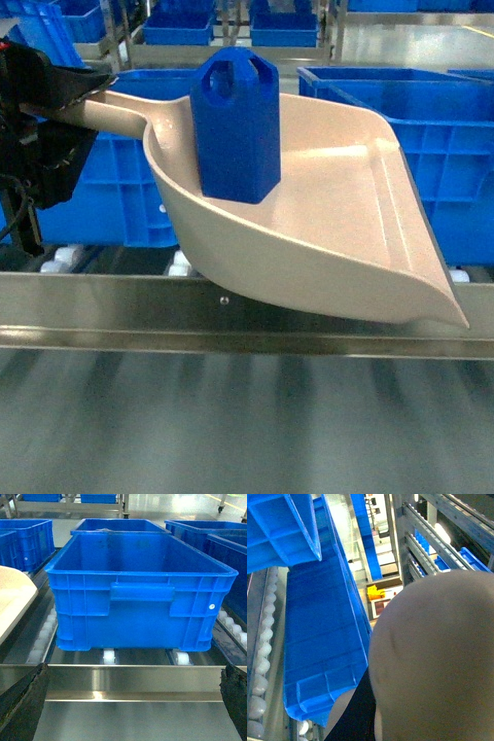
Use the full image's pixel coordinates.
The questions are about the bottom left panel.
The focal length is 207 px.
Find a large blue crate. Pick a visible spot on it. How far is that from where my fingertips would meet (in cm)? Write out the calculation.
Where the fingertips would meet: at (125, 668), depth ≈ 10.1 cm
Large blue crate: at (140, 592), depth ≈ 33.6 cm
Ahead = object depth - fingertip depth = 33.6 - 10.1 = 23.5 cm
Right of the fingertips ≈ 4.4 cm
Down from the fingertips ≈ -7.1 cm
Distance = √(ahead² + right² + down²) = √(23.5² + 4.4² + (-7.1)²) = 24.9 cm
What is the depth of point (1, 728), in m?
0.066
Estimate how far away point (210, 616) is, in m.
0.381
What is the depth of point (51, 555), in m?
1.037
